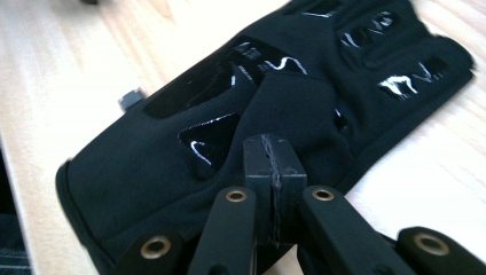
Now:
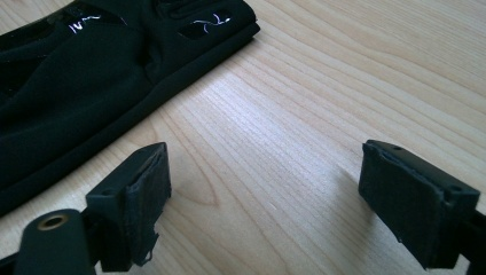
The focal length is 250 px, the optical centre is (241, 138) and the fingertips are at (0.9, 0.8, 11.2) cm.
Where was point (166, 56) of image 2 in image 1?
[368, 120]
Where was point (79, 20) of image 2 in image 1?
[257, 64]
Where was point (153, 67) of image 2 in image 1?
[349, 131]
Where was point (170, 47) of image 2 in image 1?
[372, 109]
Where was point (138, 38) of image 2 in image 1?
[330, 95]
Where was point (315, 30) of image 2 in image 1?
out of view
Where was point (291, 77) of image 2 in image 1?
out of view
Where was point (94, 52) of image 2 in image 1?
[285, 111]
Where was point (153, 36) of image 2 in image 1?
[343, 88]
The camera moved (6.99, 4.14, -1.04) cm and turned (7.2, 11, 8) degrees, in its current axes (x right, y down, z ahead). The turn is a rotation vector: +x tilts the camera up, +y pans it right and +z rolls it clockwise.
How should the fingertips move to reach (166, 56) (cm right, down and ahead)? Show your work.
Same point in image 1: (368, 120)
Lens distortion: small
With the camera's turn undone = (368, 120) rotated by (-7.2, -11, -8) degrees = (311, 139)
Shift in x = 311 - 166 = 145 px
Pixels from centre = 311 - 241 = 70 px
Depth = (focal length × move right - pixels from centre × move ahead) / shift = (250 × 6.99 - 70 × (-1.04)) / 145 = (1747.5 - (-72.8)) / 145 = 1820.3 / 145 = 12.6 cm
Right of the camera = (x - centre x) × depth / focal length = (166 - 241) × 12.6 / 250 = -3.8 cm
Down from the camera = (y - centre y) × depth / focal length = (56 - 138) × 12.6 / 250 = -4.1 cm
From the fingertips = (right, down, depth) - fingertips = (-3.8, -4.1, 12.6) - (0.9, 0.8, 11.2) = (-4.7, -4.9, 1.4) cm
Would closing now pinch that exact spot? no
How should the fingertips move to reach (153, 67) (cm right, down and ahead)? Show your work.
Same point in image 1: (349, 131)
Lens distortion: small
With the camera's turn undone = (349, 131) rotated by (-7.2, -11, -8) degrees = (296, 151)
Shift in x = 296 - 153 = 143 px
Pixels from centre = 296 - 241 = 55 px
Depth = (focal length × move right - pixels from centre × move ahead) / shift = (250 × 6.99 - 55 × (-1.04)) / 143 = (1747.5 - (-57.2)) / 143 = 1804.7 / 143 = 12.6 cm
Right of the camera = (x - centre x) × depth / focal length = (153 - 241) × 12.6 / 250 = -4.4 cm
Down from the camera = (y - centre y) × depth / focal length = (67 - 138) × 12.6 / 250 = -3.6 cm
From the fingertips = (right, down, depth) - fingertips = (-4.4, -3.6, 12.6) - (0.9, 0.8, 11.2) = (-5.3, -4.4, 1.4) cm
Would closing now pinch that exact spot? no
